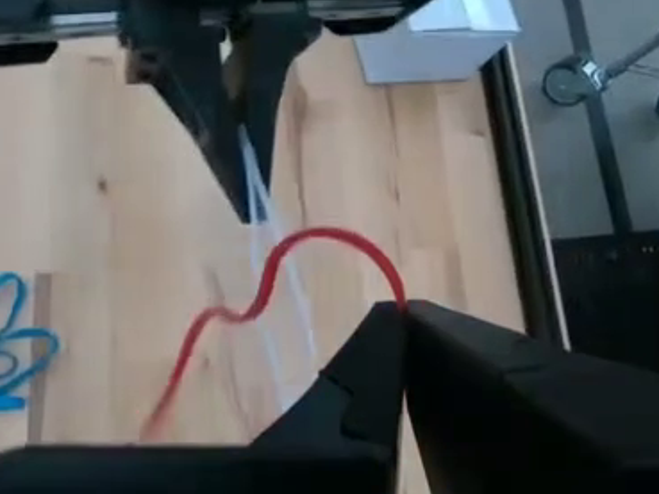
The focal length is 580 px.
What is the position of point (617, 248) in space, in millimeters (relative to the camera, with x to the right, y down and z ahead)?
(367, 2, 728)

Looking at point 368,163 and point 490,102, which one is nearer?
point 368,163

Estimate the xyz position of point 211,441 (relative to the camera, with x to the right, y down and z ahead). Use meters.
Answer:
(-0.074, 0.122, 0.368)

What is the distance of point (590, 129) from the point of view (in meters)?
1.572

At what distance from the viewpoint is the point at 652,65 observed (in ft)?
4.694

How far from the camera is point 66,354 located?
0.352m

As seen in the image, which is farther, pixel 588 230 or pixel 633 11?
pixel 633 11

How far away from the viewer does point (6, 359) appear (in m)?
0.340

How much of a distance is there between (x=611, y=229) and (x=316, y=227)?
4.304ft

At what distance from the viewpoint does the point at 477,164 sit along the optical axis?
0.497m

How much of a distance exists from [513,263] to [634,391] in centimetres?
44.4

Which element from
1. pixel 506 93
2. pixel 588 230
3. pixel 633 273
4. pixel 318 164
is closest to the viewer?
pixel 318 164

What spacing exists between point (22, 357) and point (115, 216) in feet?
0.332

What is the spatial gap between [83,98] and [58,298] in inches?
5.43

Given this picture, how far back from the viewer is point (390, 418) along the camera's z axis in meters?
0.065

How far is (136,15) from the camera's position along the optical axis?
197 mm

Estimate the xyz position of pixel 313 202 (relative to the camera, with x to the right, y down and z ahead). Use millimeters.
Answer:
(-12, -34, 433)

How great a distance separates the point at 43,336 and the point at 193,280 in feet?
0.310

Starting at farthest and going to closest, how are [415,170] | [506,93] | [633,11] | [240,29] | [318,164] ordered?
[633,11] > [506,93] > [415,170] > [318,164] > [240,29]

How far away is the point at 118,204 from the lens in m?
0.385

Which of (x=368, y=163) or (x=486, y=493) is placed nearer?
(x=486, y=493)

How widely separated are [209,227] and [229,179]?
18.6 centimetres

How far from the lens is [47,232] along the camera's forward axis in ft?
1.199
